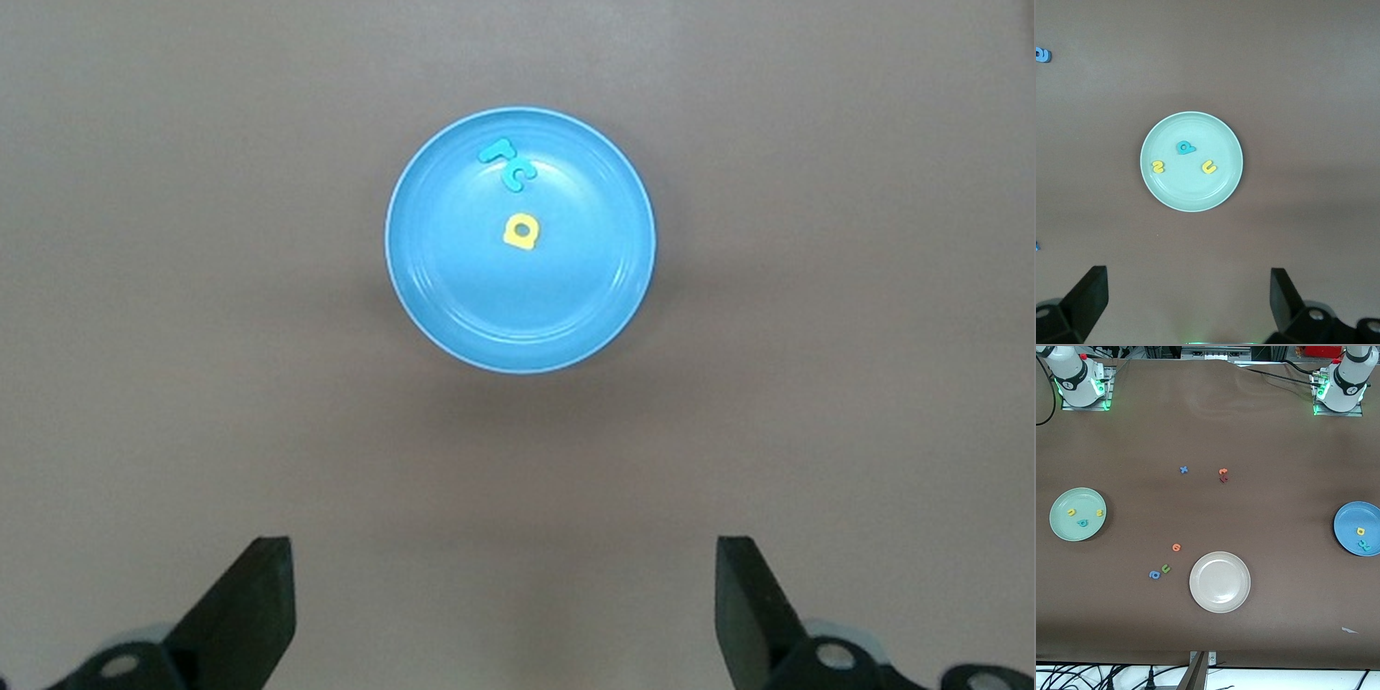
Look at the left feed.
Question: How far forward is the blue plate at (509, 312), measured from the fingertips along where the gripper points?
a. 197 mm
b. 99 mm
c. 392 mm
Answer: c

